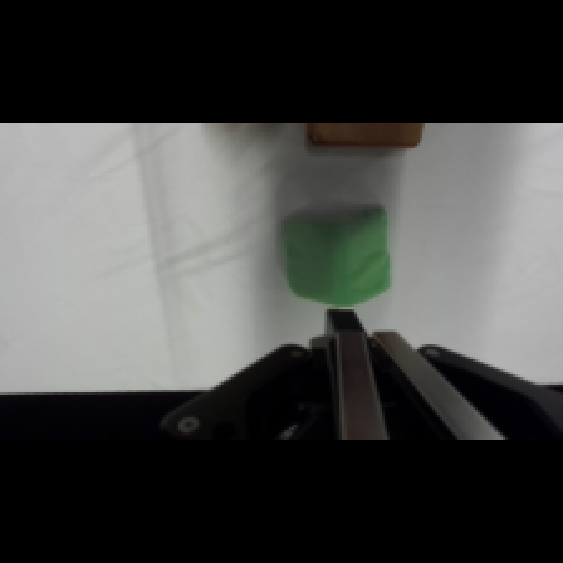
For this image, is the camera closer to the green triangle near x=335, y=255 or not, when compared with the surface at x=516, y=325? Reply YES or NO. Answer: YES.
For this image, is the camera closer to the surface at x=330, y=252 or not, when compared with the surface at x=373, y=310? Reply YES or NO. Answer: YES.
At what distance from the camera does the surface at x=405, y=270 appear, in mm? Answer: ~309 millimetres.
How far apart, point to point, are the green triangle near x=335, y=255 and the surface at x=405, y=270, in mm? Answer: ~90 millimetres.
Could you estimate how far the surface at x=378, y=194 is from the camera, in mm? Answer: ~284 millimetres.
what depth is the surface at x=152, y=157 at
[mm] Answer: ~276 millimetres.
